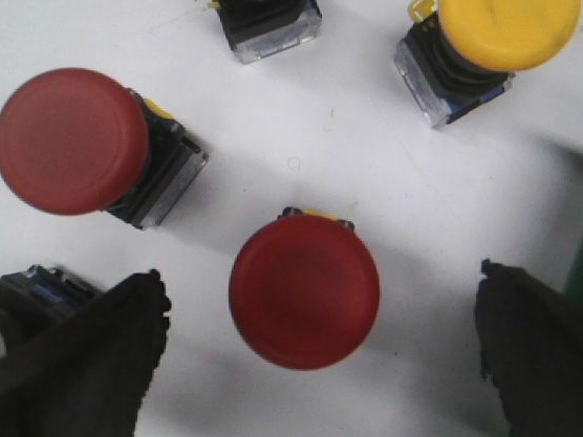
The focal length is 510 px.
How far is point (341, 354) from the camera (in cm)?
12.8
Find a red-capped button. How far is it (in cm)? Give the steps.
Position in the image: (71, 145)
Opposite edges: (71, 68), (71, 214)
Size in pixels = 214 − 68 = 146 px
Physical size ≈ 3.8 cm
Depth = focal length × physical size ÷ size in pixels = 510 × 3.8 ÷ 146 = 13.3 cm
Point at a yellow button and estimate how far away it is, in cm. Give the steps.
Position in the image: (510, 9)
Opposite edges: (438, 14), (579, 14)
Size in pixels = 579 − 438 = 141 px
Physical size ≈ 3.7 cm
Depth = focal length × physical size ÷ size in pixels = 510 × 3.7 ÷ 141 = 13.4 cm
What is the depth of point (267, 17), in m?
0.180
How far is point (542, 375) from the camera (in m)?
0.088
